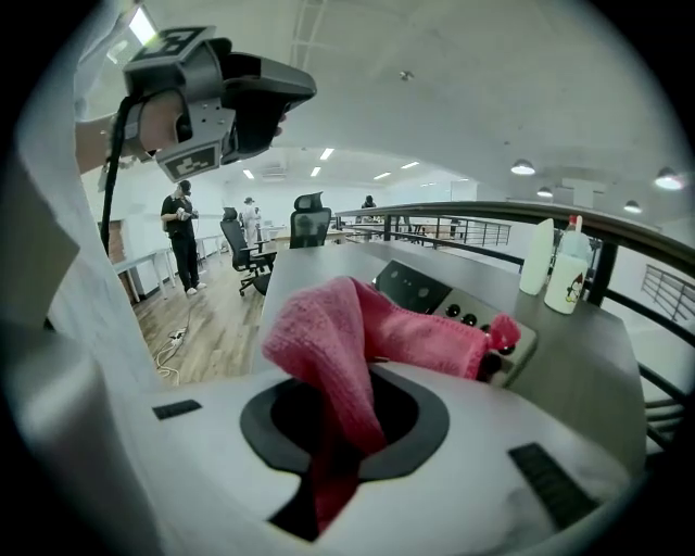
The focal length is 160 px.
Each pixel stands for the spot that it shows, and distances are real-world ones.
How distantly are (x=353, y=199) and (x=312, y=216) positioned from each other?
17.317ft

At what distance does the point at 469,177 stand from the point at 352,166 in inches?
151.99

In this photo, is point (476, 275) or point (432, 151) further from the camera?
point (432, 151)

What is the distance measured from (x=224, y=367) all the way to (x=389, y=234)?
1698 millimetres

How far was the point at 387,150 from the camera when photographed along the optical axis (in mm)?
2547

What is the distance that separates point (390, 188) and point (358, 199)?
4.287 ft

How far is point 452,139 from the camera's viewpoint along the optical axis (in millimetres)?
2627

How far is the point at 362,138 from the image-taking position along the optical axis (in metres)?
2.334

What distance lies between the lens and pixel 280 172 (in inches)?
198.66

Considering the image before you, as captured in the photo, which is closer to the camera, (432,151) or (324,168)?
(432,151)

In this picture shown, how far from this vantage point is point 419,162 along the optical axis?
9.420ft

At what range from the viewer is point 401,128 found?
92.93 inches

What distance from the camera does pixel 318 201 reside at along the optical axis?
1.332 meters

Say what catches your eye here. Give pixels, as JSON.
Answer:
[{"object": "fuzzy pink knitted cloth", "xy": [364, 327]}]

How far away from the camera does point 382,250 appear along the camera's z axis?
30.88 inches

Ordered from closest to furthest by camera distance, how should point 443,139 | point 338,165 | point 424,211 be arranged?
point 424,211, point 443,139, point 338,165

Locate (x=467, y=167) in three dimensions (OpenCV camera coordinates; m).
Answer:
(2.911, -2.640, 3.094)

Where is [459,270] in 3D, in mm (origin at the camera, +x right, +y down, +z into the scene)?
(372, -13, 491)
